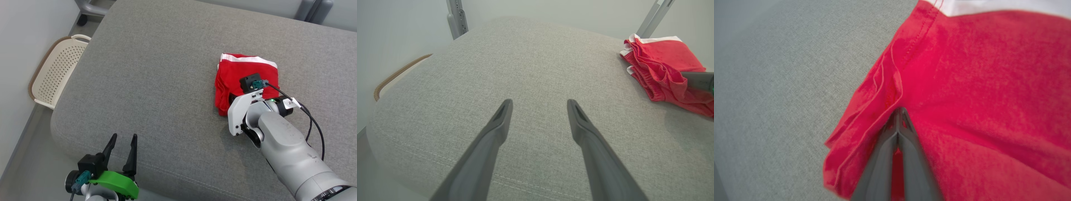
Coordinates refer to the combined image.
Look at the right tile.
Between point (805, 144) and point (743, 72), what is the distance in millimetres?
171

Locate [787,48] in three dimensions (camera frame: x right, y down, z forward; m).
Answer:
(-0.148, -0.072, 0.190)

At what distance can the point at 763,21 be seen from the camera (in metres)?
0.247

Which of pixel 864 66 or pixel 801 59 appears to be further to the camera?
pixel 801 59

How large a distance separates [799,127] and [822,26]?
0.482ft

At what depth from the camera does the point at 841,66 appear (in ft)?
0.514

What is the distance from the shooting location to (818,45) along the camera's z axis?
0.586ft

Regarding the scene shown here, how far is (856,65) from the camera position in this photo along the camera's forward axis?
153mm

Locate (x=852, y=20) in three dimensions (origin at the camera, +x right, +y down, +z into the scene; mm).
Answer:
(-56, -111, 189)

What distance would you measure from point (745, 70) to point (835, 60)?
0.152m

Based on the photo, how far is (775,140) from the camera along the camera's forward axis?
0.139 m

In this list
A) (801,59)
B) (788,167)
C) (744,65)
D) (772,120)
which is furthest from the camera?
(744,65)

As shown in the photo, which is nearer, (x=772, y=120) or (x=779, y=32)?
(x=772, y=120)

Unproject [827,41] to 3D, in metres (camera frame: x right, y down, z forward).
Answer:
(-0.086, -0.077, 0.179)

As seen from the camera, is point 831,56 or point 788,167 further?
point 831,56

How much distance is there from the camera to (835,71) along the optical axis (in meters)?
0.155

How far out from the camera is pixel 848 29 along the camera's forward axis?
0.181 meters

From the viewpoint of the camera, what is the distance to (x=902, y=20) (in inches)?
6.81

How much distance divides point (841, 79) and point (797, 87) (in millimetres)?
56

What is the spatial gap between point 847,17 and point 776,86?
13.1 centimetres

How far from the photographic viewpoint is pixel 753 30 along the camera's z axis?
0.783 ft

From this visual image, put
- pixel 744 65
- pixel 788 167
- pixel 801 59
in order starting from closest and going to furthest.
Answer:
pixel 788 167 → pixel 801 59 → pixel 744 65

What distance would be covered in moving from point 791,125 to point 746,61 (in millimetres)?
159
